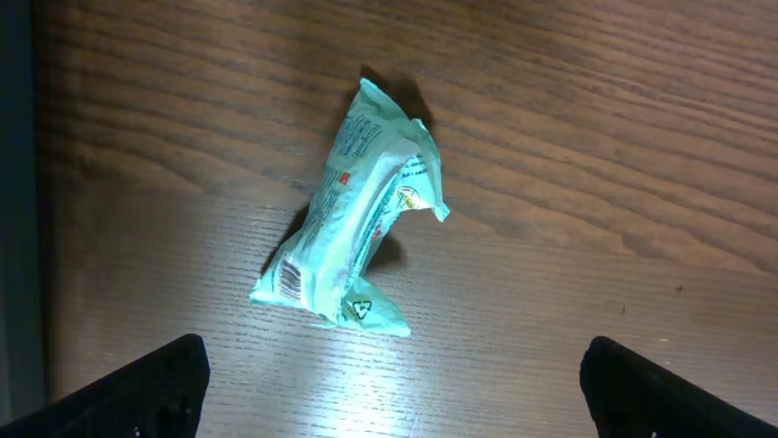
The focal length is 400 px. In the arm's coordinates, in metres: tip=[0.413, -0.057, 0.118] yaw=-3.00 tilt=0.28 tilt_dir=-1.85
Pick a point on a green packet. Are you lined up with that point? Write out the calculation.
Green packet: pixel (382, 169)
Spot straight below the gripper: (368, 259)
Error right in the picture ≈ 0.006 m
Error up in the picture ≈ 0.040 m
Picture right, in the arm's axes = (cos(yaw), sin(yaw)) = (cos(-3.00), sin(-3.00)) = (-0.990, -0.141)
Picture up, in the arm's axes = (-sin(yaw), cos(yaw)) = (0.141, -0.990)
Move = error right · picture right + error up · picture up = 0.006 · (-0.990, -0.141) + 0.040 · (0.141, -0.990) = (0.000, -0.040) m
Target = tip + move = (0.413, -0.057) + (0.000, -0.040) = (0.413, -0.097) m
Length of the move = √(0.000² + (-0.040)²) = 0.040 m
Lined up (within 0.02 m)? 0.040 ≥ 0.02, so no
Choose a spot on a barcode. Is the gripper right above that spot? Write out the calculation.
Barcode: pixel (289, 273)
Spot straight below the gripper: (368, 259)
Error right in the picture ≈ -0.036 m
Error up in the picture ≈ -0.008 m
Picture right, in the arm's axes = (cos(yaw), sin(yaw)) = (cos(-3.00), sin(-3.00)) = (-0.990, -0.141)
Picture up, in the arm's axes = (-sin(yaw), cos(yaw)) = (0.141, -0.990)
Move = error right · picture right + error up · picture up = -0.036 · (-0.990, -0.141) + (-0.008) · (0.141, -0.990) = (0.035, 0.013) m
Target = tip + move = (0.413, -0.057) + (0.035, 0.013) = (0.448, -0.044) m
Length of the move = √(0.035² + 0.013²) = 0.037 m
Lined up (within 0.02 m)? 0.037 ≥ 0.02, so no
